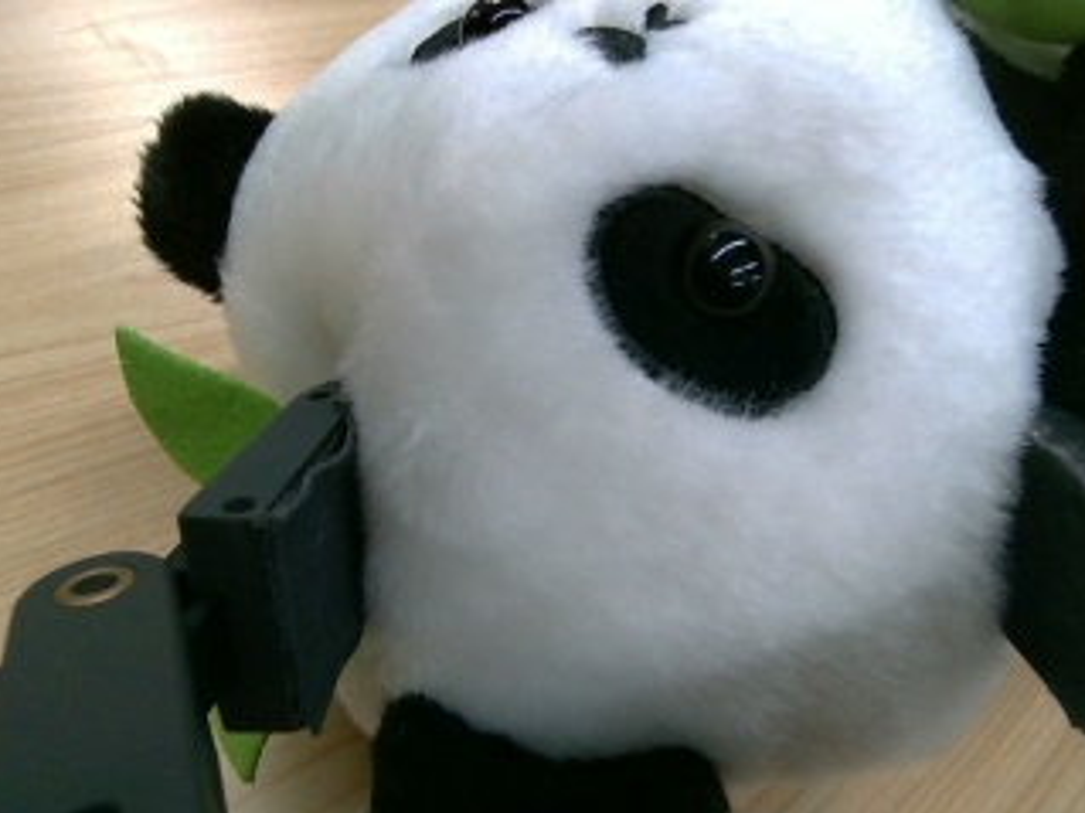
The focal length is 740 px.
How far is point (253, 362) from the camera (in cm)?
10.5
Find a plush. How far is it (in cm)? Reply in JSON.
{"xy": [698, 256], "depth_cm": 7.1}
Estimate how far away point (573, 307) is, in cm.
7.2
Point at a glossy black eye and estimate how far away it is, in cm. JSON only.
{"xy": [719, 314], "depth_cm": 7.2}
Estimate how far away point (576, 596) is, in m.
0.07
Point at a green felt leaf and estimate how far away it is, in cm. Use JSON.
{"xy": [202, 413], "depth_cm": 11.8}
